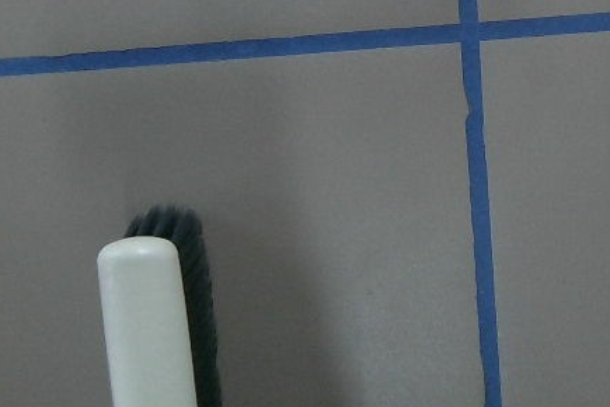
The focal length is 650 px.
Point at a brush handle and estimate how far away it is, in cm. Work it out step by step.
Location: (140, 284)
Endpoints: (107, 348), (188, 339)
Size in pixels = √((188 - 107)² + (348 - 339)²) = 81 px
Real size ≈ 3.7 cm
Depth = focal length · real size / size in pixels = 650 · 3.7 / 81 = 29.7 cm
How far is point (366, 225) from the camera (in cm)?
35.5
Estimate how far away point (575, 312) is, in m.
0.35
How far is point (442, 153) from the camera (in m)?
0.35
